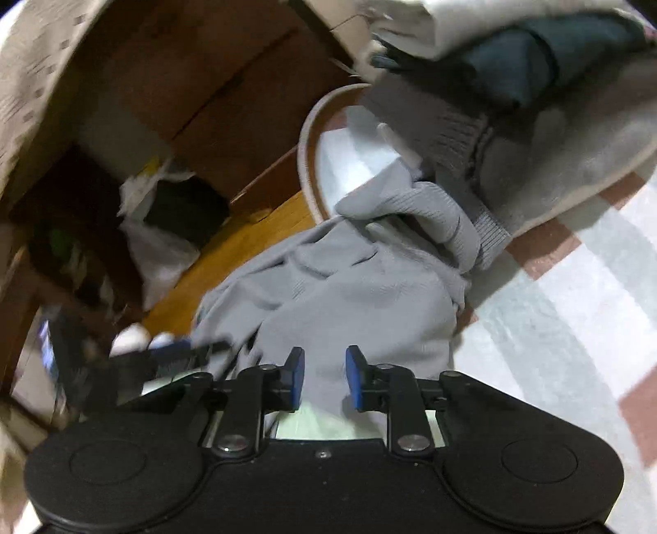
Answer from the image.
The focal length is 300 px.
In camera coordinates, the checked bed cover at (554, 328) has a depth of 201 mm.
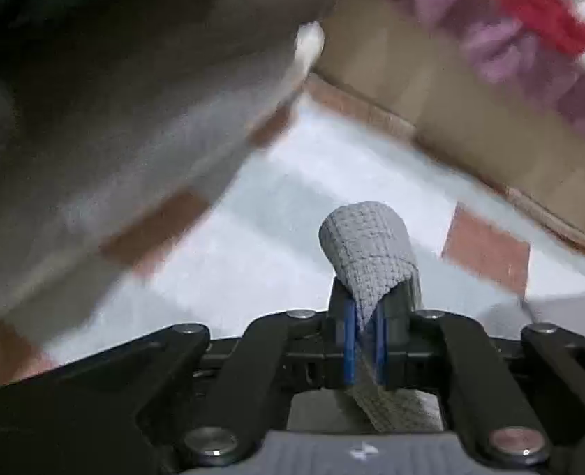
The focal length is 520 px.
In camera coordinates, point (59, 311) has a depth of 224 mm.
